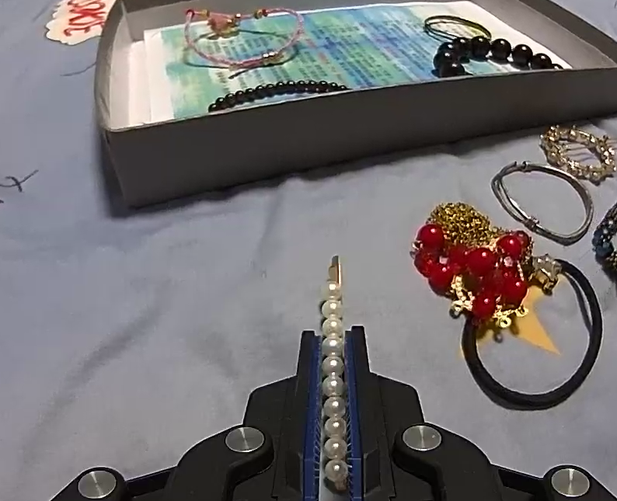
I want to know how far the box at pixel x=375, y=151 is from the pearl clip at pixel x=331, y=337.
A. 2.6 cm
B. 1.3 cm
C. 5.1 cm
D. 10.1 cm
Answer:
D
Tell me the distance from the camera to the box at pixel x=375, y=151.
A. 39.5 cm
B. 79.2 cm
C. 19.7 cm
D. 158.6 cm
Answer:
C
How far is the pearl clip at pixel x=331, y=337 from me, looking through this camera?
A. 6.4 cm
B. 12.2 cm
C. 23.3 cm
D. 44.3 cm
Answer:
B
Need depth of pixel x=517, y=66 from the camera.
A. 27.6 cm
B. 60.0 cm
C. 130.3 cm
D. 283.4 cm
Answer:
A
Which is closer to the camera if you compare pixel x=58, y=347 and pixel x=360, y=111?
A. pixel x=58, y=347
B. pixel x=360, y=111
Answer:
A
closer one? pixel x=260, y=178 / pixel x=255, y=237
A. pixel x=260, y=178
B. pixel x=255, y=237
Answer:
B
